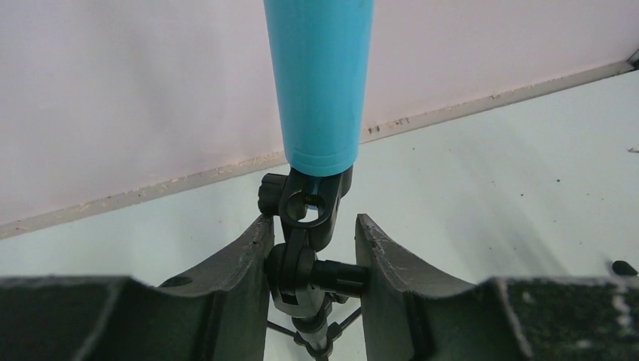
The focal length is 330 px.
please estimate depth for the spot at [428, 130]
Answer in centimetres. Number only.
46.2
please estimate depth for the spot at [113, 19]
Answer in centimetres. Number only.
24.1
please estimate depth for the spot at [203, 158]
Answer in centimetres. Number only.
40.1
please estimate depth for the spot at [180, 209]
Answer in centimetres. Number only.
38.8
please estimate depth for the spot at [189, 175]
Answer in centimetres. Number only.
41.5
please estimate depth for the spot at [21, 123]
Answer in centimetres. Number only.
28.4
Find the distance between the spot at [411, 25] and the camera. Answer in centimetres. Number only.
34.5
